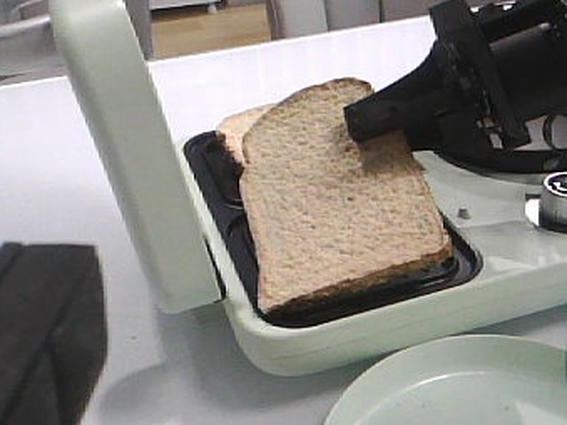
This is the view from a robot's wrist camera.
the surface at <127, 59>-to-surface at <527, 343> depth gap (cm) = 13.3
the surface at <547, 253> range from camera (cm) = 47.5
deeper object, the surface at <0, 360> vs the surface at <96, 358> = surface at <96, 358>
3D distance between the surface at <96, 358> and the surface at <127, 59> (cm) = 24.5
